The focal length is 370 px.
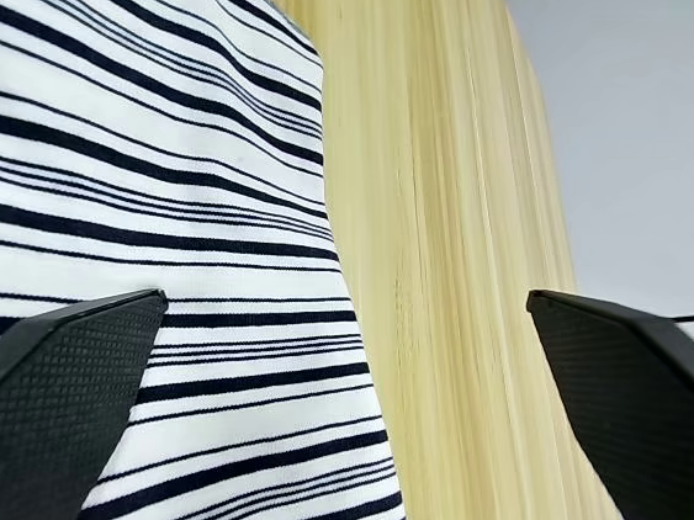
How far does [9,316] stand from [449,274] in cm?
22.8

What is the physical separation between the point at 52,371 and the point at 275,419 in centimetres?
6.8

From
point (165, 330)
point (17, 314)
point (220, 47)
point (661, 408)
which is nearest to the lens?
point (661, 408)

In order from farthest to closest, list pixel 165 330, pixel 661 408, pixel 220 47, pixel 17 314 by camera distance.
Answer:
pixel 220 47, pixel 165 330, pixel 17 314, pixel 661 408

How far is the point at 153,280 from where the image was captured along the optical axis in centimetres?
10.5

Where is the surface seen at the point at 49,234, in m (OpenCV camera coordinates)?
(-0.069, -0.006, 0.088)

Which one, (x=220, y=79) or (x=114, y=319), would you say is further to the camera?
(x=220, y=79)

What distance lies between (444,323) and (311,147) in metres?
0.137

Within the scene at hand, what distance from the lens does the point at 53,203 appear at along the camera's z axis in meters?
0.090

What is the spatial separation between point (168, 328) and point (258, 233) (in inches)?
1.74

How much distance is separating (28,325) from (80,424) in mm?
21

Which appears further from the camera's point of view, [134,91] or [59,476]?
[134,91]

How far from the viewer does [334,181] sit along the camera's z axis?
0.579 ft

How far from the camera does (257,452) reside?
4.29 inches

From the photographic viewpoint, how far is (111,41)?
0.110 m

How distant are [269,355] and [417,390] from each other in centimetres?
10.1

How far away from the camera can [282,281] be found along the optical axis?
0.134 meters

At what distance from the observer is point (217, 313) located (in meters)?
0.114

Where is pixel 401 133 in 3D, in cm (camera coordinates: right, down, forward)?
(3.5, -8.2, 24.7)

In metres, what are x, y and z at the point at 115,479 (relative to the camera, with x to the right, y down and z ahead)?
(-0.051, 0.049, 0.082)

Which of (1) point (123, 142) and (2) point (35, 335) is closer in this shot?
(2) point (35, 335)

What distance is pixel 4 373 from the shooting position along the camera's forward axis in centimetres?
5.5

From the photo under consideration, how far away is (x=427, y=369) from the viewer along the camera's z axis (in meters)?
0.206
